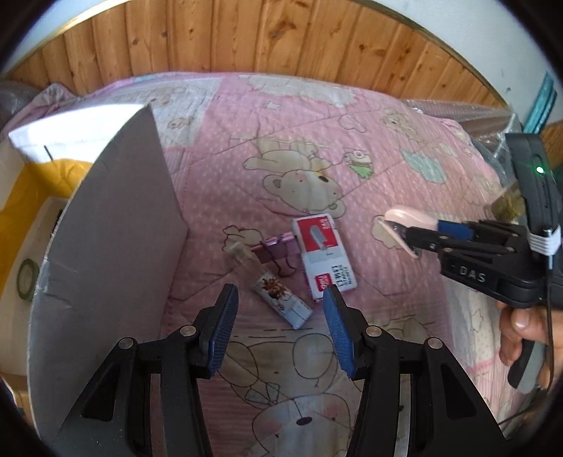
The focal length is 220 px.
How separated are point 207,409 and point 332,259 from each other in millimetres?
154

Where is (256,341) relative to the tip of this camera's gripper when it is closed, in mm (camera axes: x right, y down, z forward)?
(-16, 45, 14)

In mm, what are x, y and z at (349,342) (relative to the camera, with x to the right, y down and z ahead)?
(27, 41, 71)

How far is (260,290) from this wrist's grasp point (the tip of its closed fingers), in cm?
3.2

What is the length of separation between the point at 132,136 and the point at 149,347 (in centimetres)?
9.0

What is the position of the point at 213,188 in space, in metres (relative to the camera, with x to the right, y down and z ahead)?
(-0.064, -0.044, 0.202)

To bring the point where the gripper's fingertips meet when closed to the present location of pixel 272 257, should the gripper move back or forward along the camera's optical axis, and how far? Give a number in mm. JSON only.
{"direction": "forward", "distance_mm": 32}

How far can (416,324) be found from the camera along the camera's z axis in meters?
0.164

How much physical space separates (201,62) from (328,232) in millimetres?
428

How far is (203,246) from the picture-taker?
174 mm

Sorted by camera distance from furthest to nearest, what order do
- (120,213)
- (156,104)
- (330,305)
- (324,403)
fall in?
(156,104), (324,403), (330,305), (120,213)

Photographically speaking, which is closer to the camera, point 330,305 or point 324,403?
point 330,305

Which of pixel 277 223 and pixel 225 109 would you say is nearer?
pixel 277 223

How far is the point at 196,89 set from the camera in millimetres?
297

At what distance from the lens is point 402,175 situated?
262mm

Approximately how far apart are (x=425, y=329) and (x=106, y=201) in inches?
10.15

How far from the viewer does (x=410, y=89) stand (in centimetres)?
38.7

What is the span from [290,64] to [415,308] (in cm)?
47.5

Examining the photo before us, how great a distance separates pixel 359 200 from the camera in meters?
0.224

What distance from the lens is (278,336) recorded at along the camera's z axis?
0.487 ft

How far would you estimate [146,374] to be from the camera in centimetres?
6.1

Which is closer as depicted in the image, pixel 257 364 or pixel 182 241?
pixel 257 364

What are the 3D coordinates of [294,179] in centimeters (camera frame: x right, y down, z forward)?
(1.6, -5.6, 22.3)

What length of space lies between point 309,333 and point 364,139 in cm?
27.8

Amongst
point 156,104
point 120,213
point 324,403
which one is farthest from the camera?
point 156,104

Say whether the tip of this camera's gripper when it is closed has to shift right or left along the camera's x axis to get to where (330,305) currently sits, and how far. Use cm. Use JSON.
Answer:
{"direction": "right", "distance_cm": 2.6}

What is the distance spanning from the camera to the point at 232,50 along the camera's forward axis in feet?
1.016
